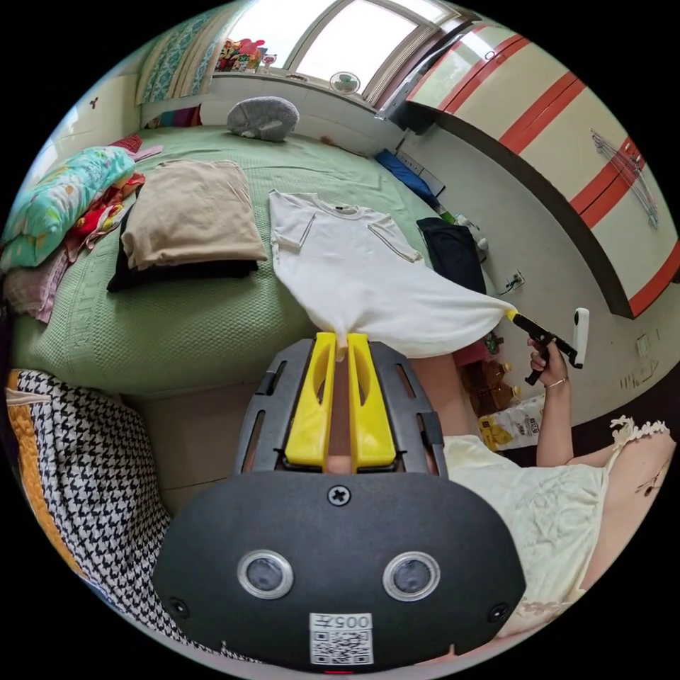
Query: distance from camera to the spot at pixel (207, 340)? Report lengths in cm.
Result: Approximately 31 cm
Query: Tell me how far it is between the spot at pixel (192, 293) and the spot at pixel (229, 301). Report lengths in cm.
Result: Approximately 8 cm
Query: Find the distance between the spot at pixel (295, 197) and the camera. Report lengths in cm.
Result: Approximately 51 cm
